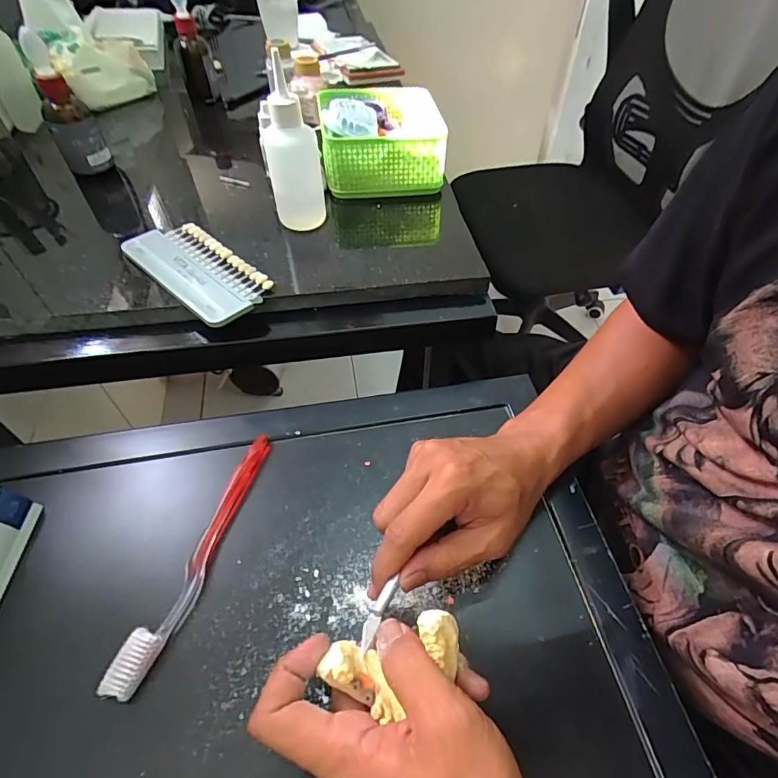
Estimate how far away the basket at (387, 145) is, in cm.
54.8
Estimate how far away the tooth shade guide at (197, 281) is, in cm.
42.6
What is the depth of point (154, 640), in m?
0.336
